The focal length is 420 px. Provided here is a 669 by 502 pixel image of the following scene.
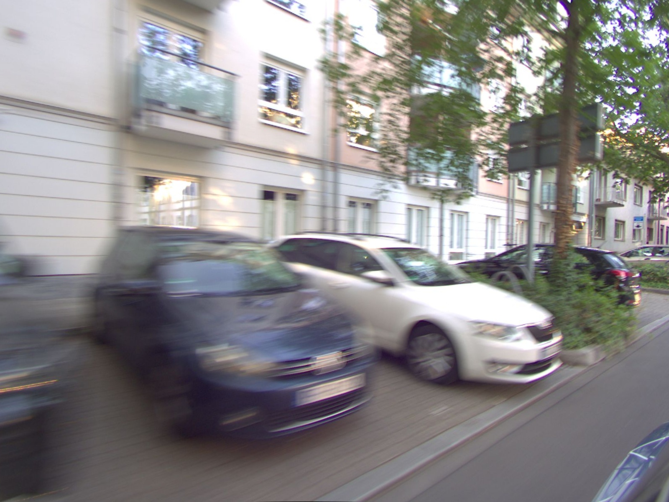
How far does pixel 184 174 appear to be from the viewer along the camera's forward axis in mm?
8674

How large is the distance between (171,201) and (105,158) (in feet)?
4.91

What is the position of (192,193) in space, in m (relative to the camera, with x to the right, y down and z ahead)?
(-3.10, -1.20, 8.84)

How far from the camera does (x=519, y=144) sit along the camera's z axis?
10702mm

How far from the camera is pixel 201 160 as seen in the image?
876 centimetres

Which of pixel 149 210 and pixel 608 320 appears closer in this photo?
pixel 608 320

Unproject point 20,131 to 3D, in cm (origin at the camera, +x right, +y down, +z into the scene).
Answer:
(-517, -189, 651)

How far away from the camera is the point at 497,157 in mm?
10591

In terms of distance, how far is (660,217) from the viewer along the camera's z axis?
41.8 metres

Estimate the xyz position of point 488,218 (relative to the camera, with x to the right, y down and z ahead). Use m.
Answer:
(6.36, -1.29, 17.71)

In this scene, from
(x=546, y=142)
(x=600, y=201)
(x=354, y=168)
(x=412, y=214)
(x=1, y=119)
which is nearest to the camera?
(x=1, y=119)

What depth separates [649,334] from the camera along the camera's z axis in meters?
7.45

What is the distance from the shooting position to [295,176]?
10561 millimetres

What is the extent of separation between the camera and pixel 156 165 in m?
8.08

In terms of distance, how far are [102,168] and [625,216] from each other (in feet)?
121

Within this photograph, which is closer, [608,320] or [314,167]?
[608,320]

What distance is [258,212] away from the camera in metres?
9.81

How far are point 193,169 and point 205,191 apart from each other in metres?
0.52

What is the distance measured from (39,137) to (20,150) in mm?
362

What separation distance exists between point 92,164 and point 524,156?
8.66 meters

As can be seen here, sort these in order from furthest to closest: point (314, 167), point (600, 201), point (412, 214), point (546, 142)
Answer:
point (600, 201), point (412, 214), point (314, 167), point (546, 142)

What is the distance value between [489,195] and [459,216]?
7.06 ft

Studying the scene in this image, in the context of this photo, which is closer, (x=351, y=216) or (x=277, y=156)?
(x=277, y=156)
